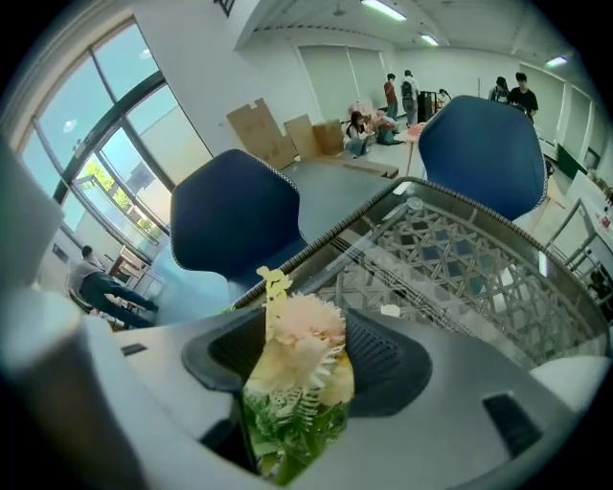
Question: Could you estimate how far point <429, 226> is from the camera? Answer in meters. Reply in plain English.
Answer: The distance from the camera to point <429, 226> is 0.188 meters.

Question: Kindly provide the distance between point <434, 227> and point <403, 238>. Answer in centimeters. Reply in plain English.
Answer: The distance of point <434, 227> from point <403, 238> is about 5.9 centimeters.

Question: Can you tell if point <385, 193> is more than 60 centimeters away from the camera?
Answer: nope

